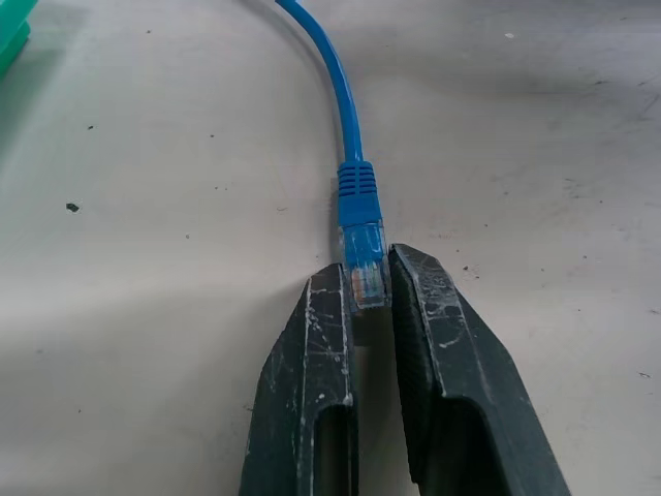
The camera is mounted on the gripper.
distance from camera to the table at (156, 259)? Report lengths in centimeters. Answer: 10.1 cm
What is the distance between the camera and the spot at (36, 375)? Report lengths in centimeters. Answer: 8.8 cm
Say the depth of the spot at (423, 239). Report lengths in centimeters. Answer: 10.3 cm
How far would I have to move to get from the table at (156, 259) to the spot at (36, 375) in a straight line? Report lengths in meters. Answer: 0.035 m
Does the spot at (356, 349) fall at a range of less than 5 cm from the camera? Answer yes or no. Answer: no
